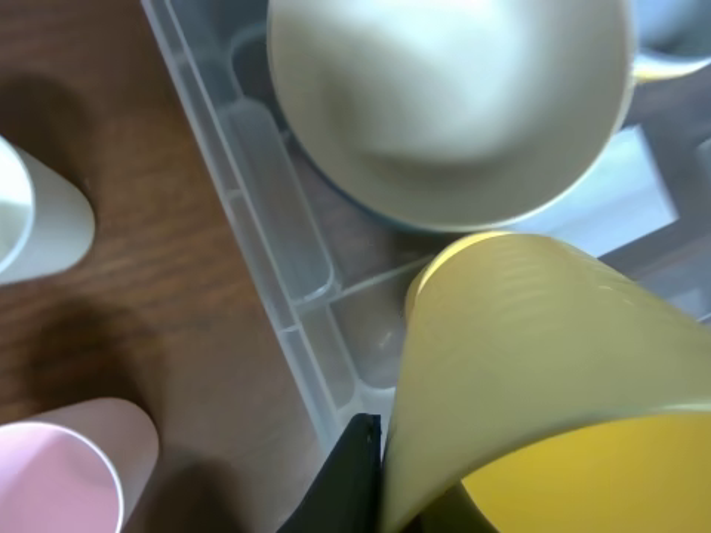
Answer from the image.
The segment joining the pink cup seen at (25, 475) and the point at (439, 172) has a length of 27.6 cm.
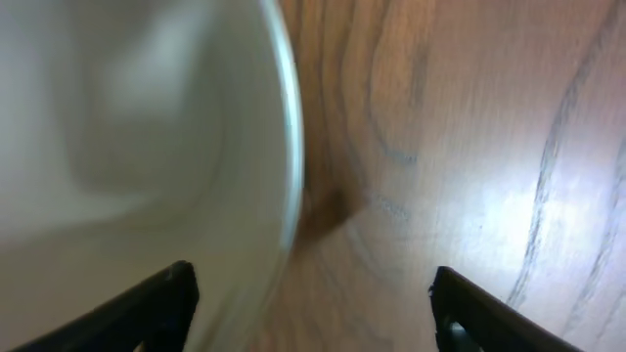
The segment joining the pale bowl seen at (147, 127) and the point at (136, 22) has a length of 3.9 cm.
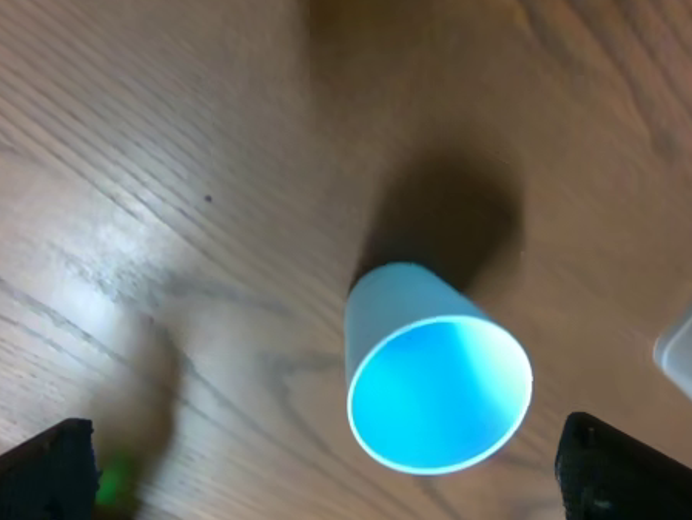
The segment joining the blue cup seen at (440, 383) and the point at (603, 53) has a length of 18.2 cm.
